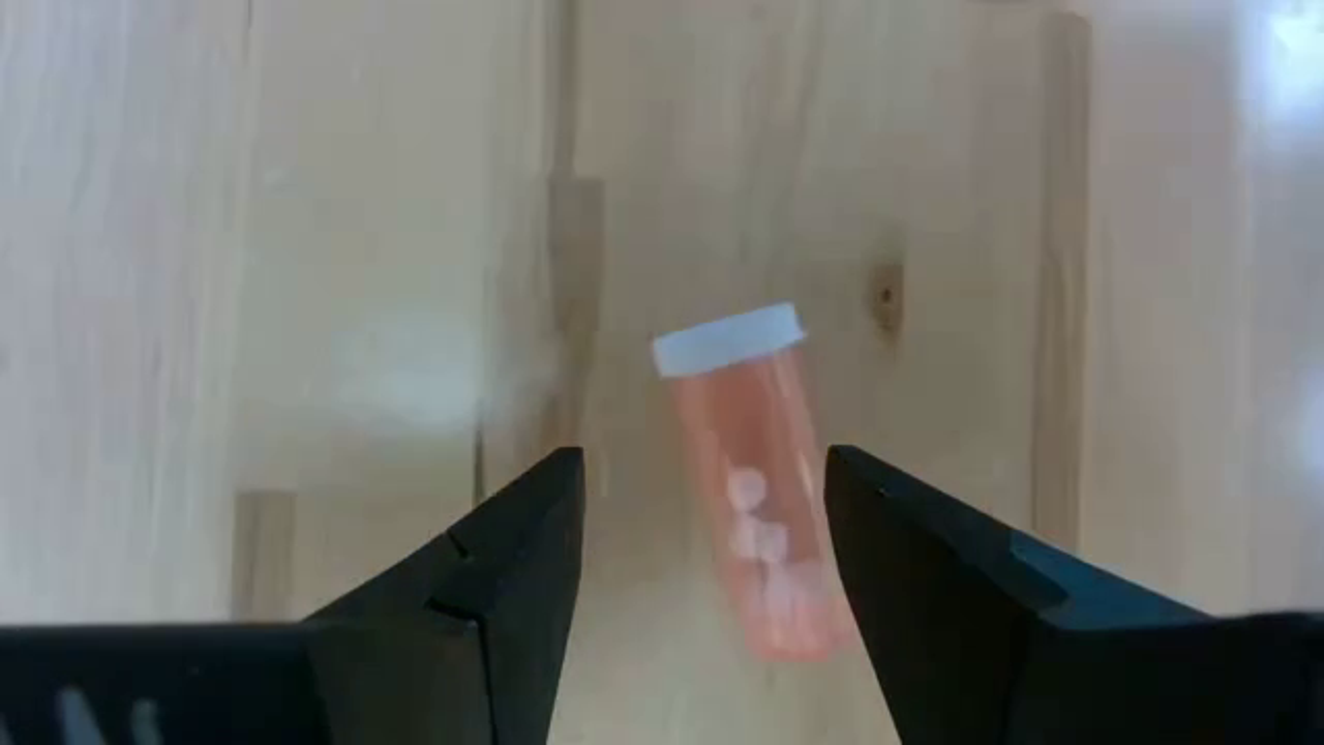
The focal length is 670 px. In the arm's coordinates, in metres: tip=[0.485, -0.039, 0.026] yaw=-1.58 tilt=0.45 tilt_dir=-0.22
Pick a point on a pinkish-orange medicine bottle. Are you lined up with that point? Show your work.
Pinkish-orange medicine bottle: pixel (729, 361)
Going straight down, the gripper lands at: (698, 469)
Offset right in the image ~ 0.006 m
Offset up in the image ~ 0.022 m
Image right, in the arm's axes = (cos(yaw), sin(yaw)) = (cos(-1.58), sin(-1.58)) = (-0.009, -1.000)
Image up, in the arm's axes = (-sin(yaw), cos(yaw)) = (1.000, -0.009)
Move = offset right * image right + offset up * image up = 0.006 * (-0.009, -1.000) + 0.022 * (1.000, -0.009) = (0.022, -0.006) m
New position = tip + move = (0.485, -0.039) + (0.022, -0.006) = (0.507, -0.045) m
Distance to move = sqrt(0.022**2 + (-0.006)**2) = 0.023 m
Lined up (within 0.02 m)? 0.023 >= 0.02, so no
